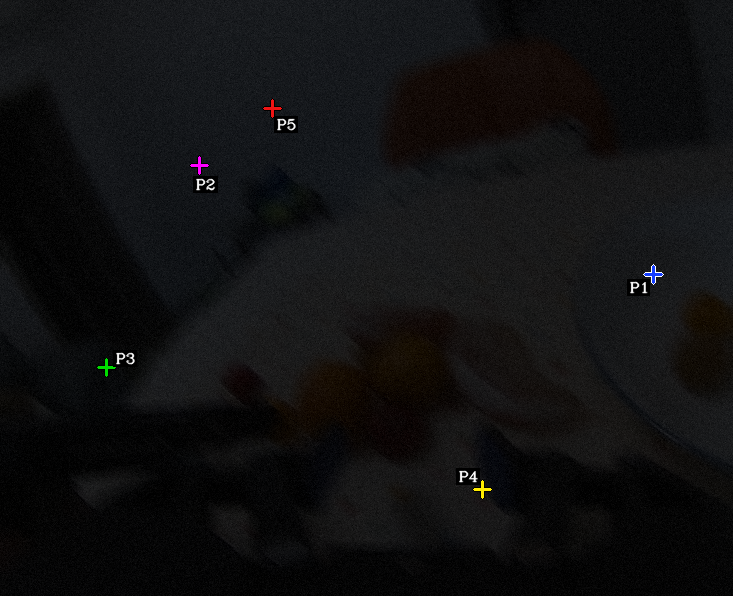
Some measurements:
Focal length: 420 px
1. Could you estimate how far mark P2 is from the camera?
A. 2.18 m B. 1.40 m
A
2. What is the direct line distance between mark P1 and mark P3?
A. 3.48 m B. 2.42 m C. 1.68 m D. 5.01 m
C
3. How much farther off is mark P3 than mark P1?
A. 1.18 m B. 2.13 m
A
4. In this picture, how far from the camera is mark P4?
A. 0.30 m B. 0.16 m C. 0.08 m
B
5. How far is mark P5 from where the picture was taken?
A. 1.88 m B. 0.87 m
A
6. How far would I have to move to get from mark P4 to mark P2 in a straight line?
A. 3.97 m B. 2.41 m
B
